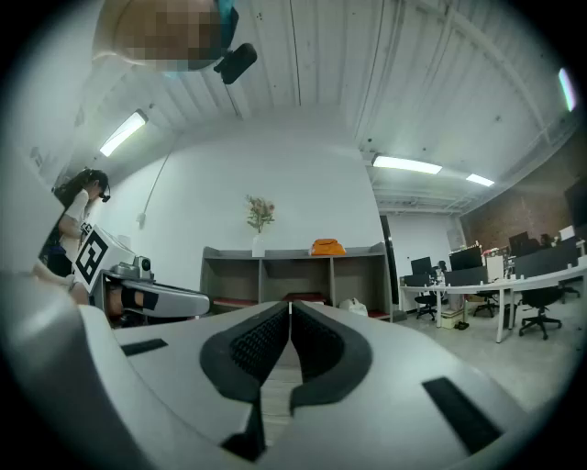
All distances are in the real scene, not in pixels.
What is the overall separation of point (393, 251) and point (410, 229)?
3.040ft

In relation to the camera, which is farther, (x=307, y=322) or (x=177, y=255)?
(x=177, y=255)

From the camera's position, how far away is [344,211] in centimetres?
79.3

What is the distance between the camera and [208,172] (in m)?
1.016

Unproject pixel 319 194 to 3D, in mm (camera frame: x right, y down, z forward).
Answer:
(167, -245, 843)

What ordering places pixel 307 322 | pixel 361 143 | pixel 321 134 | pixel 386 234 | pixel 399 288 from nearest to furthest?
pixel 307 322
pixel 321 134
pixel 361 143
pixel 399 288
pixel 386 234

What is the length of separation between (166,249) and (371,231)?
1.420 metres

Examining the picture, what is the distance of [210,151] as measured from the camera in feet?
3.659

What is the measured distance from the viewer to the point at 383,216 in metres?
3.499

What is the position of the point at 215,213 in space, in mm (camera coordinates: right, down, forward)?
(-528, -135, 876)

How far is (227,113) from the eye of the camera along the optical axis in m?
1.298

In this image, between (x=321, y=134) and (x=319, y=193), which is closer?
(x=319, y=193)

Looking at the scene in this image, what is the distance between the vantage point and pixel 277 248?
2.500 ft

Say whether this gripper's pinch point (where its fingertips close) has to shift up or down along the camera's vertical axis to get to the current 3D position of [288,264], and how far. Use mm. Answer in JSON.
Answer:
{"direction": "down", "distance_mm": 116}

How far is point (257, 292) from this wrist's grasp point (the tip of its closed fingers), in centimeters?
67.4

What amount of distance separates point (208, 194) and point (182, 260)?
51.5 cm

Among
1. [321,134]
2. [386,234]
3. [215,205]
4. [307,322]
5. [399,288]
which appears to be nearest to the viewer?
[307,322]

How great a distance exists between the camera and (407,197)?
2927mm

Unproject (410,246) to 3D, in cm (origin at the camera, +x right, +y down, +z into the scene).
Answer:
(322.2, 36.5, 313.4)

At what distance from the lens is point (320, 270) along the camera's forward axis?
2.298 feet

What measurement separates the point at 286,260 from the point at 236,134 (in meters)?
1.339

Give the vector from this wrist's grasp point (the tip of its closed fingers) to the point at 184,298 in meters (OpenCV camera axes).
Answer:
(-0.099, 0.011, 0.002)

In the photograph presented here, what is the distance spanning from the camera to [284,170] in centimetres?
92.9

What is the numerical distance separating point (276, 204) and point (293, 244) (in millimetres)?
280

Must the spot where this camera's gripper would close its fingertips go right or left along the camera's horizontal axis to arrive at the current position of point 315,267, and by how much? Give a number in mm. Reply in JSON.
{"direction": "right", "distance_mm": 122}

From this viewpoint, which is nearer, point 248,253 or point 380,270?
point 380,270

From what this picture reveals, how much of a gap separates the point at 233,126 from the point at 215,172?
27.15 inches
